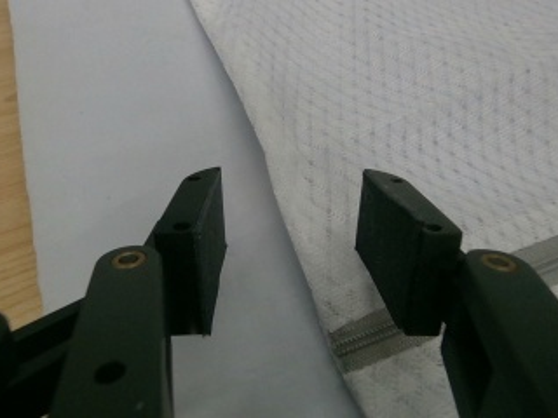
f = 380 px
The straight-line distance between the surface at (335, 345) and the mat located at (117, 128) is 11 centimeters.
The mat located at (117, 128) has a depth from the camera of 14 centimeters.
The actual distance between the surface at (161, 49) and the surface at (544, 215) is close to 16 centimeters.
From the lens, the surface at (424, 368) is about 10 centimeters away.
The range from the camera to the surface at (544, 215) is 13 centimeters.
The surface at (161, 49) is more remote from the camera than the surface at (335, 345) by 5 centimeters.
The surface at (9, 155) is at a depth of 15 centimeters.
